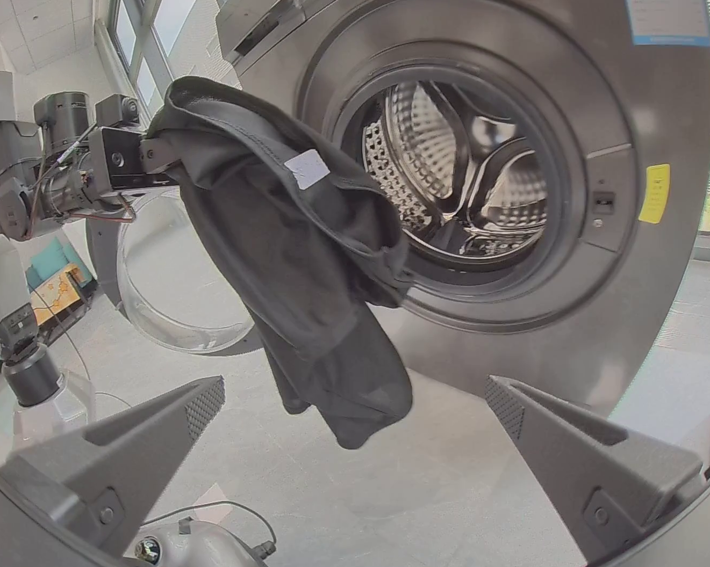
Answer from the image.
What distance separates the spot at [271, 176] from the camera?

Roughly 17.1 cm.

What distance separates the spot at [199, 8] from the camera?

Roughly 101.5 cm.

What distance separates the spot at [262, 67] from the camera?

Roughly 32.1 cm.

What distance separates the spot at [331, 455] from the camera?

Roughly 57.4 cm.

